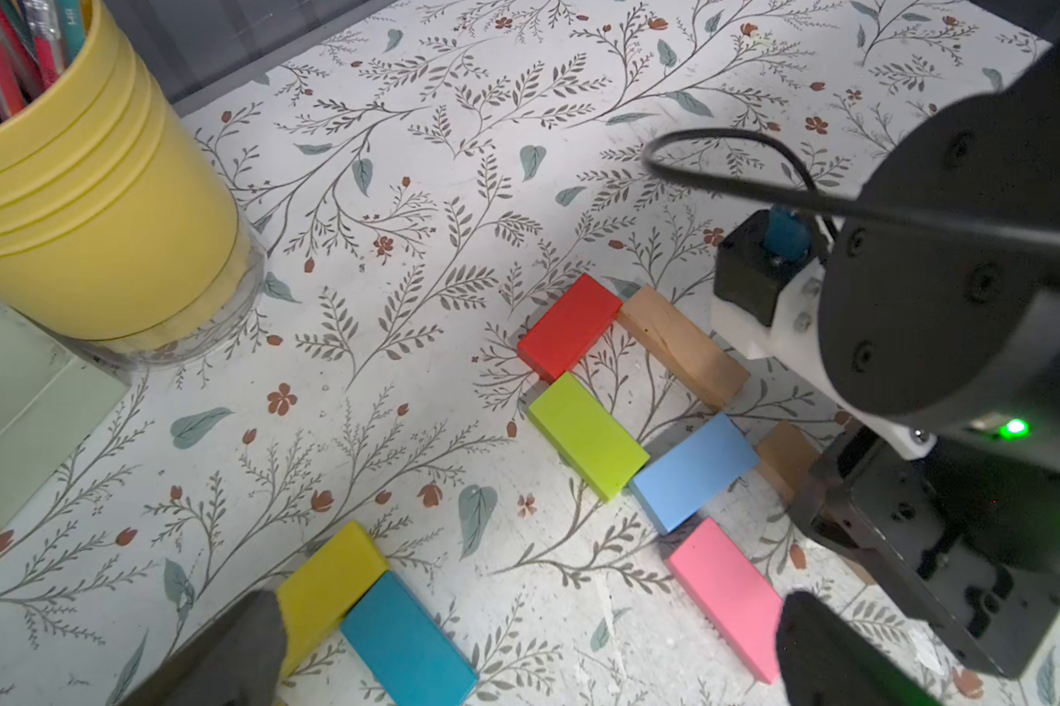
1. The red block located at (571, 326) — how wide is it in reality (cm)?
Approximately 3.1 cm.
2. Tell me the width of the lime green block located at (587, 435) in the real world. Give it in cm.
Probably around 3.2 cm.
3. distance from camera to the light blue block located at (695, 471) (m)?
Close to 0.259 m.
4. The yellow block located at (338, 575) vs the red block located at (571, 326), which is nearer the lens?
It looks like the yellow block is nearer.
